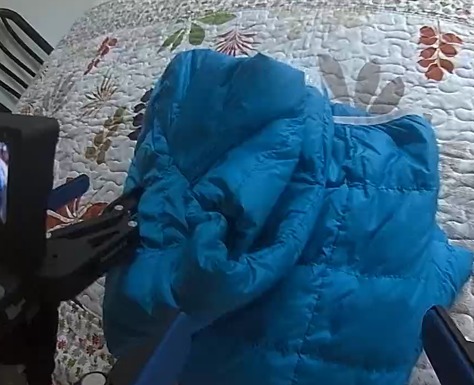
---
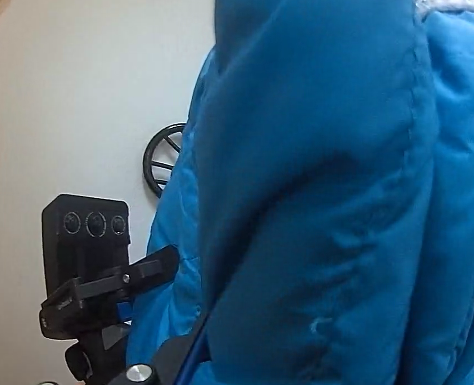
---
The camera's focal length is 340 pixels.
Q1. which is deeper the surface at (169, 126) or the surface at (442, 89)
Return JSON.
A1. {"result": "surface at (169, 126)"}

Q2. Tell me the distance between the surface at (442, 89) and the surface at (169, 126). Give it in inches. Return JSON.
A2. {"result_in": 53.6}

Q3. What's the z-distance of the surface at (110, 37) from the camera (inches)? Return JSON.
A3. {"result_in": 50.8}

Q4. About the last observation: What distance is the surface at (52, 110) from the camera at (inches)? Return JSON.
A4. {"result_in": 46.2}

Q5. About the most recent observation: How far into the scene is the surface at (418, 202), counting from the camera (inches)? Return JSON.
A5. {"result_in": 2.2}

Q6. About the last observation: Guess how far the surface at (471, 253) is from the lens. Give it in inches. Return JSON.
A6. {"result_in": 2.2}

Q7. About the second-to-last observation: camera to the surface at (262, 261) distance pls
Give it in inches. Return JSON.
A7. {"result_in": 8.0}

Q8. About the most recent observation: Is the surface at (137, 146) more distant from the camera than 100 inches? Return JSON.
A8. {"result": false}

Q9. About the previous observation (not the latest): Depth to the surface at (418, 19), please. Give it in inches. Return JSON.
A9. {"result_in": 14.3}

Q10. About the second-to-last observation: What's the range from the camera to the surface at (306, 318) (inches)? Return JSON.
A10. {"result_in": 8.4}

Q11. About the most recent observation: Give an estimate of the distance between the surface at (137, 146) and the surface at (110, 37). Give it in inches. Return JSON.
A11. {"result_in": 19.8}

